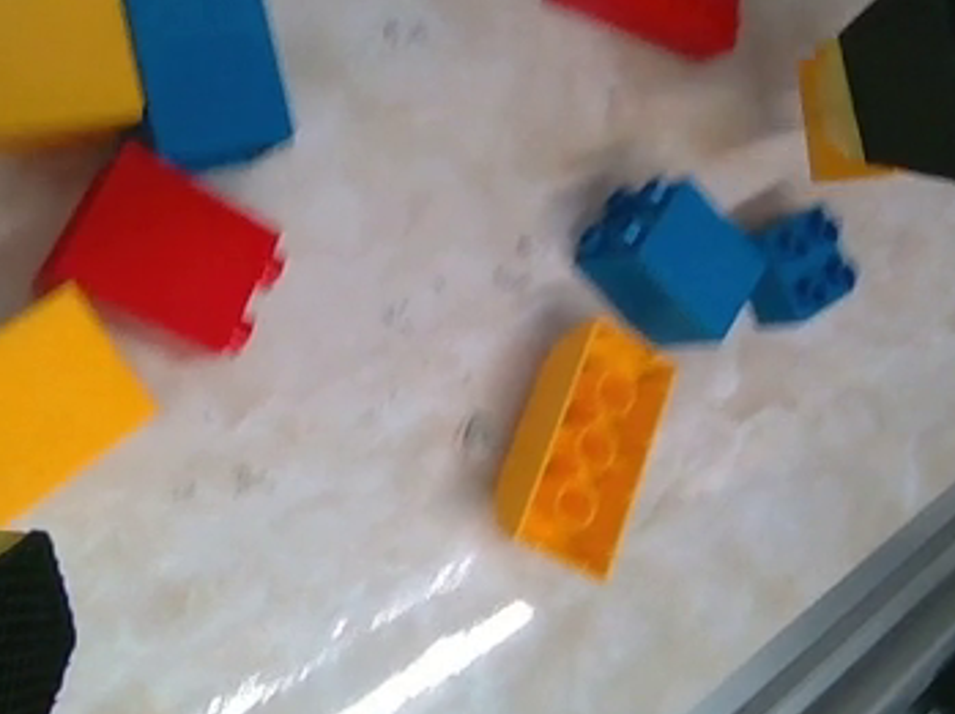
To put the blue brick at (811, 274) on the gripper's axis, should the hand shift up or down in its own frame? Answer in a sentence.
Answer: To aim directly at the blue brick at (811, 274), the end effector must shift, in its own frame, down.
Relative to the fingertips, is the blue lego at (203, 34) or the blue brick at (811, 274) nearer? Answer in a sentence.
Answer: Between the blue lego at (203, 34) and the blue brick at (811, 274), the end effector is closest to the blue lego.
